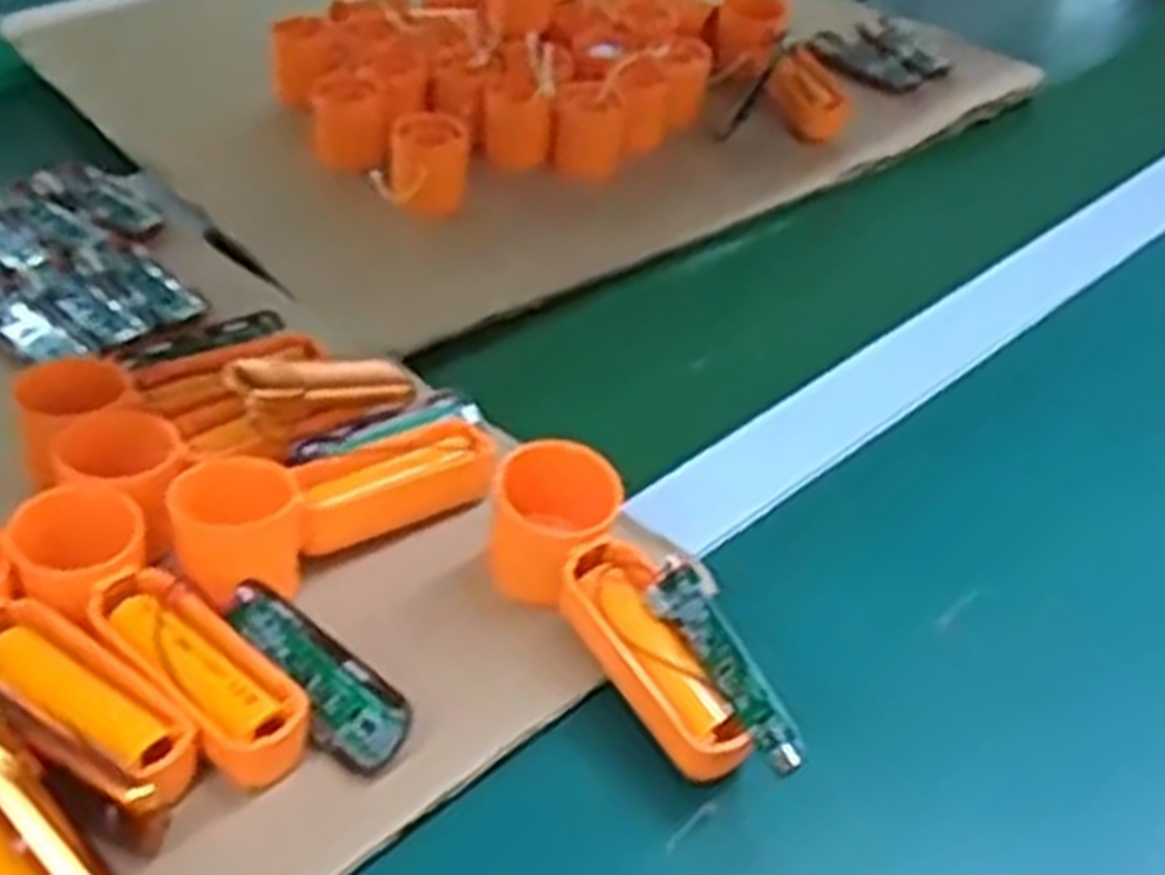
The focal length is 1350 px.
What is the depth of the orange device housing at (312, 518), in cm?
50.0
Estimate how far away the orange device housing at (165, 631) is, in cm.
44.0
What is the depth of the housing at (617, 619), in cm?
46.5
